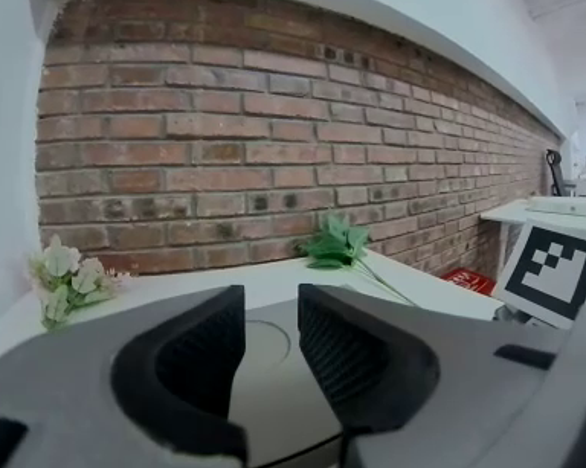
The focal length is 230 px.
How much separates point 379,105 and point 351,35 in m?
0.239

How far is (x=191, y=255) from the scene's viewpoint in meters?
0.489

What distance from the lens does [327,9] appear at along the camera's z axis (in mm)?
442

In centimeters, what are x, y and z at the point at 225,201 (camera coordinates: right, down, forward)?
(-15.0, -6.8, 49.2)

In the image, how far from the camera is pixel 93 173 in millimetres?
359

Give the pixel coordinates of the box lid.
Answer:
[280, 397]

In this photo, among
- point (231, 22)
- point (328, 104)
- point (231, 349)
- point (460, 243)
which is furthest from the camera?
point (460, 243)

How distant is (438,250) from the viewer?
0.894 m

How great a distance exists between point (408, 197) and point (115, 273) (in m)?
0.834

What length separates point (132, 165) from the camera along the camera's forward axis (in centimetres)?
38.9

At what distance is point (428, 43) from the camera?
56.4 centimetres

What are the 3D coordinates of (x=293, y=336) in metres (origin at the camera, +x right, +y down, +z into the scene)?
(0.002, 0.113, 0.256)

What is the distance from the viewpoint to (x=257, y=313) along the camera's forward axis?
0.294m

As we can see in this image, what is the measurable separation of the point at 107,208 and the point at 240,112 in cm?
36.1

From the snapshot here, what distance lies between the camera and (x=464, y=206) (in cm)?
93.6

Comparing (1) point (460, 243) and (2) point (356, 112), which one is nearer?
(2) point (356, 112)

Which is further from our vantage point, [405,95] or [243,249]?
[405,95]

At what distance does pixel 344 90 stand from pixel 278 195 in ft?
1.170
